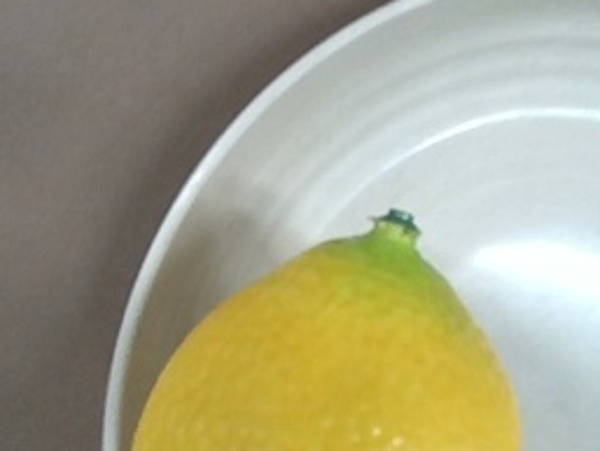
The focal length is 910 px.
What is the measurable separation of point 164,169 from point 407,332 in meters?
0.085

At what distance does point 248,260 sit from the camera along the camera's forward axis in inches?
8.09

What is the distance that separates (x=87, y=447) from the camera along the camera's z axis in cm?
20.8

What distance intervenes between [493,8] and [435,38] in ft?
0.047

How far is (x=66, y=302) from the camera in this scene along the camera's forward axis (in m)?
0.203

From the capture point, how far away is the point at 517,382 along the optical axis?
0.219 metres

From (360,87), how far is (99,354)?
83 mm

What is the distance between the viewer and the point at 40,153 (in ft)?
0.650

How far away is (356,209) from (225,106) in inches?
1.49

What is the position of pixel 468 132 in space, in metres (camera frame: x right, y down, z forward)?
(0.040, -0.022, 0.210)

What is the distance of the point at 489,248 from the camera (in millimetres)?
214

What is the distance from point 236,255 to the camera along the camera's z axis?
8.03 inches

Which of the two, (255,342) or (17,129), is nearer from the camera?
(255,342)

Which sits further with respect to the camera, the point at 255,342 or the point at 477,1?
the point at 477,1

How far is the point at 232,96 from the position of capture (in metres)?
0.205

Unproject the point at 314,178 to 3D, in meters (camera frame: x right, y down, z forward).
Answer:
(0.003, -0.011, 0.205)

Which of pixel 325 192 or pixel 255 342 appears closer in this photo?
pixel 255 342

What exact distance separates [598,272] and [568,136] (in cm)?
3.5

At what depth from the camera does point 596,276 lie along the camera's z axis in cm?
21.8

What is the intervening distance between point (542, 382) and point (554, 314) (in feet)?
0.056

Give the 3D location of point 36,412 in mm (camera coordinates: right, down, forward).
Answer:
(-57, 41, 203)
